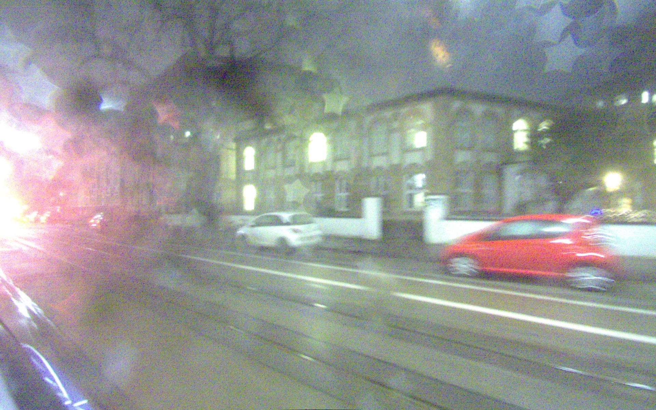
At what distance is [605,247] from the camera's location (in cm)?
634

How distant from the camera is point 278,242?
1225 cm

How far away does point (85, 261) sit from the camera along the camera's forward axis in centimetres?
1031

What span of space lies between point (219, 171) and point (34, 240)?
11.0 m

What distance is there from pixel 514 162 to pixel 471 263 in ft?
53.2

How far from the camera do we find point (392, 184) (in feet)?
70.2

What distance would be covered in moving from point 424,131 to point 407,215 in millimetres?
4947

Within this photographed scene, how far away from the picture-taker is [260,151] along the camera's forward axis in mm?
30234

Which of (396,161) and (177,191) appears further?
(177,191)

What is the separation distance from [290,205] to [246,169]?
643 centimetres

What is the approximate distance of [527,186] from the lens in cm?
2140

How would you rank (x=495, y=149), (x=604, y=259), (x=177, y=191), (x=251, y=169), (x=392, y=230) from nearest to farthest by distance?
1. (x=604, y=259)
2. (x=392, y=230)
3. (x=495, y=149)
4. (x=251, y=169)
5. (x=177, y=191)

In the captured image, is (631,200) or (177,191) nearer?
(631,200)

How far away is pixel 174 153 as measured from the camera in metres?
41.3

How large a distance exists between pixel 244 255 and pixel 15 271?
638cm

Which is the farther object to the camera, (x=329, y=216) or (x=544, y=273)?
(x=329, y=216)

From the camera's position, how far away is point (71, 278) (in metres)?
7.84

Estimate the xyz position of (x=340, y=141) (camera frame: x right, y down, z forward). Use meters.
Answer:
(1.29, -4.36, 24.60)

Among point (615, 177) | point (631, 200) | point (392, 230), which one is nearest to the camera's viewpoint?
point (615, 177)

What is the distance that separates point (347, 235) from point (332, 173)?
30.8ft

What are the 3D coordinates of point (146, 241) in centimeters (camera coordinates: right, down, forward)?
(-956, 199, 1845)

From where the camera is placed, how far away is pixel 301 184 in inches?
1047

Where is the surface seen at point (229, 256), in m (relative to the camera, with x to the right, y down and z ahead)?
(-3.36, 1.82, 12.22)
